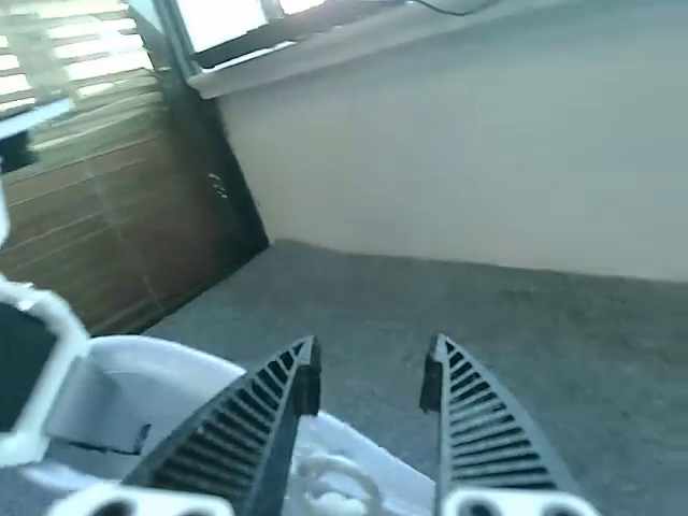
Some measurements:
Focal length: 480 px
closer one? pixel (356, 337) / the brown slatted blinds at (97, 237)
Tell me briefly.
Pixel (356, 337) is nearer the lens.
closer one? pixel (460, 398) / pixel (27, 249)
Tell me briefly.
Pixel (460, 398) is nearer the lens.
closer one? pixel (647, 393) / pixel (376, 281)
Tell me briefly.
Pixel (647, 393) is nearer the lens.
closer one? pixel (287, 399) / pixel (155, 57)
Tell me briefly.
Pixel (287, 399) is nearer the lens.
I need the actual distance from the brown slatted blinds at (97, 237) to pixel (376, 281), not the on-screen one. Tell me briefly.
roughly 365 mm
